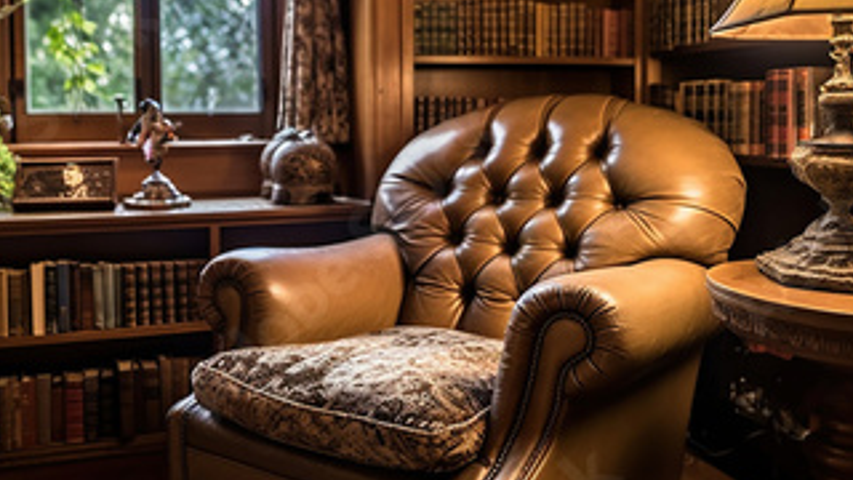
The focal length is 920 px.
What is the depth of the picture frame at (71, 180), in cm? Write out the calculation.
Opposite edges: (15, 184), (117, 184)
Actual size ≈ 29.0 cm
Apparent size = 117 - 15 = 102 px
Depth = focal length * actual size / apparent size = 920 * 29.0 / 102 = 261.6 cm
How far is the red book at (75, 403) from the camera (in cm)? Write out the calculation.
Opposite edges: (74, 371), (75, 443)
Actual size ≈ 20.2 cm
Apparent size = sqrt((75 - 74)^2 + (443 - 371)^2) = 72 px
Depth = focal length * actual size / apparent size = 920 * 20.2 / 72 = 258.1 cm
